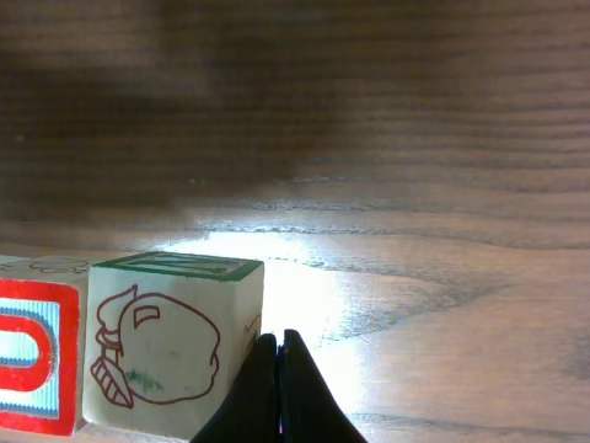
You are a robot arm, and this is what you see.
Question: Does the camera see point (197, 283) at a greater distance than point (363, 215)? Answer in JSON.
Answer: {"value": false}

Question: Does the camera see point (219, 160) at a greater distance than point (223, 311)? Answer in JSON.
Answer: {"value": true}

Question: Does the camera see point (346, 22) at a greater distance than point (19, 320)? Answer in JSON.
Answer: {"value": true}

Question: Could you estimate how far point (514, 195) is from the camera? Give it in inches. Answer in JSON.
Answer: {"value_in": 5.2}

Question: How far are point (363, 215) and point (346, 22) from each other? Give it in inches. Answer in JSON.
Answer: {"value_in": 2.3}

